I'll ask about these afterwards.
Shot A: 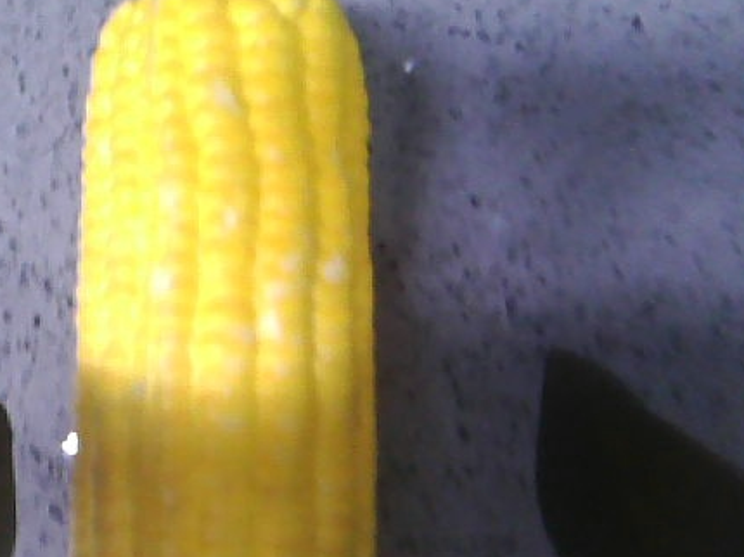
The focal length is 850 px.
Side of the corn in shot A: left.
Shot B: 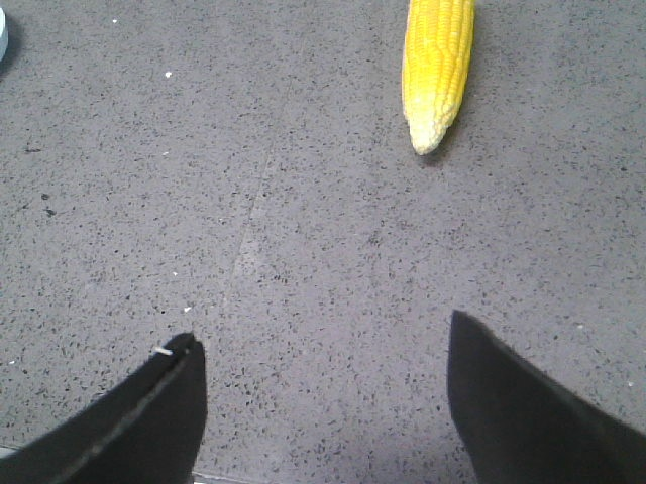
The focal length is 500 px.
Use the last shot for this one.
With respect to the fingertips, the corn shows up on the right side of the frame.
